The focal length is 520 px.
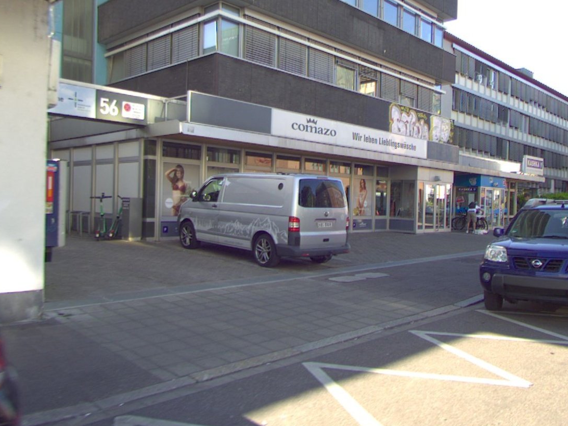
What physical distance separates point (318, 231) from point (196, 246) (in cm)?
383

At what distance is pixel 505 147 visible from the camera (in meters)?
54.9

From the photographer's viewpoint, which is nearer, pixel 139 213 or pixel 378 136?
pixel 139 213

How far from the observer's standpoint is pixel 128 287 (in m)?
7.91

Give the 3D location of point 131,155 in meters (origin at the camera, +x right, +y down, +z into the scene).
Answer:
(-4.30, -1.56, 14.42)

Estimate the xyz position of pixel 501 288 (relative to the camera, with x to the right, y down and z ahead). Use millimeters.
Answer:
(3033, 1023, 7328)

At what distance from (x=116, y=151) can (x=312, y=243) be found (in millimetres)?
7462

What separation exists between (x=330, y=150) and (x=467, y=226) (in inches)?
500

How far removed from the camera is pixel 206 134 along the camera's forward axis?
13.3 m

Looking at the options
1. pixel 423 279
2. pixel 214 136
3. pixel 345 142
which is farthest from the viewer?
pixel 345 142

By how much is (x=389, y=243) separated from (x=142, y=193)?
7795 mm

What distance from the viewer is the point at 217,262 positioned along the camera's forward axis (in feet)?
35.2

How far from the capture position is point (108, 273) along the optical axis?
29.8 ft

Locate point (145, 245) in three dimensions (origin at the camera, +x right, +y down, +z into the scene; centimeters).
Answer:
(-345, 78, 1278)

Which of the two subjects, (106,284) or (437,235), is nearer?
(106,284)

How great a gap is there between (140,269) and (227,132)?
17.5ft

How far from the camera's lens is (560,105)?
6729cm

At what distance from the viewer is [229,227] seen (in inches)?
459

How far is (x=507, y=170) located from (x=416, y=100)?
25.7 feet

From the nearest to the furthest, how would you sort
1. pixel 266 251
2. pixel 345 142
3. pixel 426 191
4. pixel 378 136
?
pixel 266 251
pixel 345 142
pixel 378 136
pixel 426 191

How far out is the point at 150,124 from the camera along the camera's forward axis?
13578 millimetres

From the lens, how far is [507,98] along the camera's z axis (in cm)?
5529

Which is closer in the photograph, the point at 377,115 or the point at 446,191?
the point at 377,115
